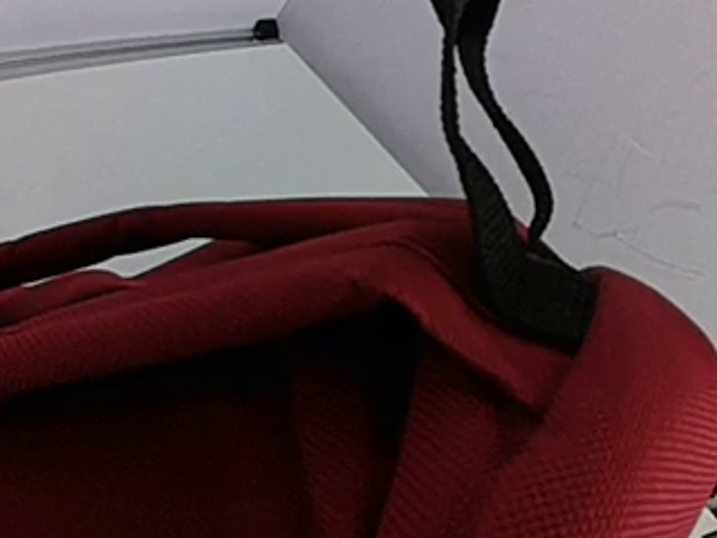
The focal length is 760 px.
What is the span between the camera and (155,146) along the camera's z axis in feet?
1.984

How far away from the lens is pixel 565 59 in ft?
2.298

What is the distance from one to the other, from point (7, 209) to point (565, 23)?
0.523 metres

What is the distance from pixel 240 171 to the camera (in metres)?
0.641

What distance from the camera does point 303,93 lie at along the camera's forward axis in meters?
0.782

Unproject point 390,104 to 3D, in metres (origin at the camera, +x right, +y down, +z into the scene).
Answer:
(0.035, -0.179, 0.817)

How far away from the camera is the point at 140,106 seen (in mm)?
624

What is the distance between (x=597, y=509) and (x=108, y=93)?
2.018ft

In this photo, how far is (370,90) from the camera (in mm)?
828

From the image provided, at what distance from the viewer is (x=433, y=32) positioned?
767mm

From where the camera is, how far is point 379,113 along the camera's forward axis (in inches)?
32.65

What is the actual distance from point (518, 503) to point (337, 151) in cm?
68.4

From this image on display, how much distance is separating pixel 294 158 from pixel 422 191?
0.156 m

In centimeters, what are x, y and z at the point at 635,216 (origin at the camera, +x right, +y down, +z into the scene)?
(26.9, -5.0, 70.9)

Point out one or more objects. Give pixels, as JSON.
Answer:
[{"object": "black loop handle", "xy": [482, 84]}, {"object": "red fabric", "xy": [142, 509]}]
